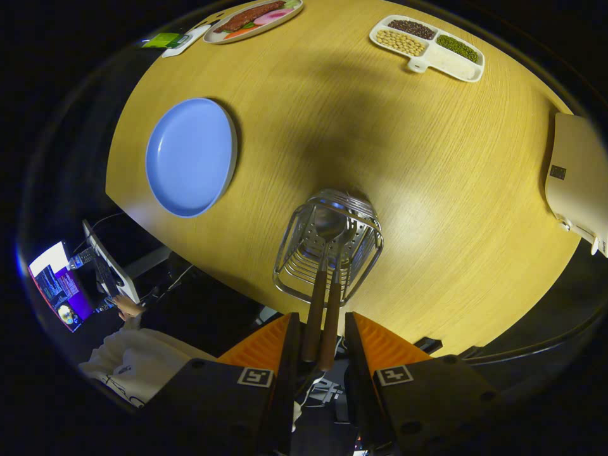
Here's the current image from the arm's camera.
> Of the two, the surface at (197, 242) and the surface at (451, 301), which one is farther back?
The surface at (197, 242).
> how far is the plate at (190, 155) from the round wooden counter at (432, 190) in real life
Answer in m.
About 0.341 meters.
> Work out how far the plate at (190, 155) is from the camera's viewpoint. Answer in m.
About 0.272 meters.
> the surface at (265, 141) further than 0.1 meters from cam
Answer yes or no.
Yes.
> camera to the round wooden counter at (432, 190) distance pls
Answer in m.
About 0.200 meters.
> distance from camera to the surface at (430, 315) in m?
About 0.256 meters.
